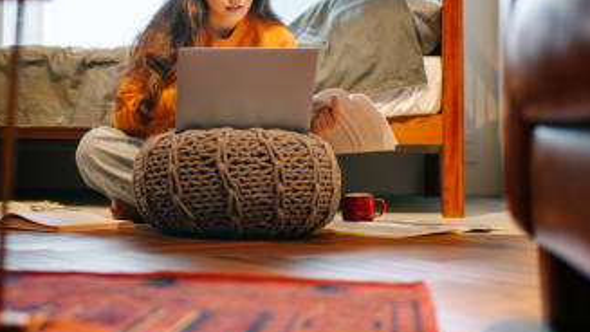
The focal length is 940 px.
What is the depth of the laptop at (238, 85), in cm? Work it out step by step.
Edge pixels: (175, 85), (315, 88)
True size ≈ 29.9 cm
Size in pixels = √((315 - 175)² + (88 - 85)²) = 140 px
Distance = focal length × true size / size in pixels = 940 × 29.9 / 140 = 200.8 cm
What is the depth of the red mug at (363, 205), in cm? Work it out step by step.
Edge pixels: (340, 208), (386, 207)
True size ≈ 12.0 cm
Size in pixels = √((386 - 340)² + (208 - 207)²) = 46 px
Distance = focal length × true size / size in pixels = 940 × 12.0 / 46 = 245.2 cm
